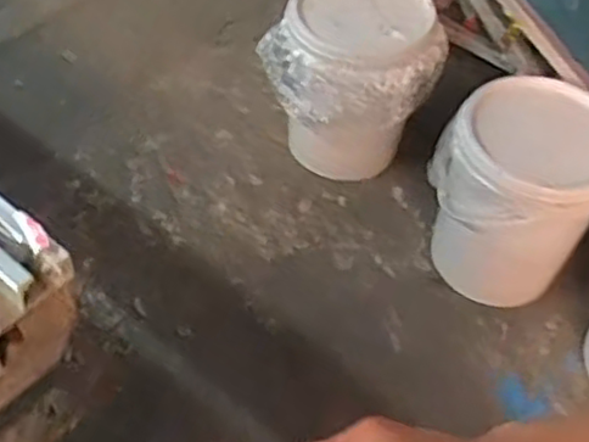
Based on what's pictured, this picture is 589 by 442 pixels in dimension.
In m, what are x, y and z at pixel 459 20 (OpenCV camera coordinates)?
(0.360, -0.438, 1.759)

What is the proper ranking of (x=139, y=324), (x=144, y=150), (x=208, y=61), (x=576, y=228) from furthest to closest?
(x=208, y=61), (x=144, y=150), (x=139, y=324), (x=576, y=228)

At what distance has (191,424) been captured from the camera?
4.928ft

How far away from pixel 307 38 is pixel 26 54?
2.506 ft

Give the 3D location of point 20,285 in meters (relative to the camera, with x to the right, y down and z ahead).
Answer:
(-0.203, 0.048, 0.581)

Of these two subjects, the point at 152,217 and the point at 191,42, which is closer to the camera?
the point at 152,217

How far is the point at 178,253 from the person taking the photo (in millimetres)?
1695

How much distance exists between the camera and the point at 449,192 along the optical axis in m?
1.515

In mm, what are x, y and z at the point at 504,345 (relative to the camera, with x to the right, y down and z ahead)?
(441, 261, 1693)

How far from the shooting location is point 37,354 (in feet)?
2.105

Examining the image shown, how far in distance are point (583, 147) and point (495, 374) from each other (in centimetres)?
48.9

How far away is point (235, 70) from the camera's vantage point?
83.12 inches

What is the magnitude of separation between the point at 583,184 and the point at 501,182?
0.161 m

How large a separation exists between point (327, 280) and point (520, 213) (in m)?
0.448

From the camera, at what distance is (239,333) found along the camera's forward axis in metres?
1.639

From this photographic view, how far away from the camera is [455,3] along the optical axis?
5.607ft

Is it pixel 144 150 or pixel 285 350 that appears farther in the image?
pixel 144 150

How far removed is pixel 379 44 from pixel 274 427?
0.791 meters

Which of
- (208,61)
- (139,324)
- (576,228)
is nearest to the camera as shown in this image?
(576,228)

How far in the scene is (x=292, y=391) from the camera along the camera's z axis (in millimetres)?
1619

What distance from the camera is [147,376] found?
4.994 ft

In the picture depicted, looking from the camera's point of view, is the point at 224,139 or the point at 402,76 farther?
the point at 224,139

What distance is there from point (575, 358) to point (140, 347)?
89.0 cm
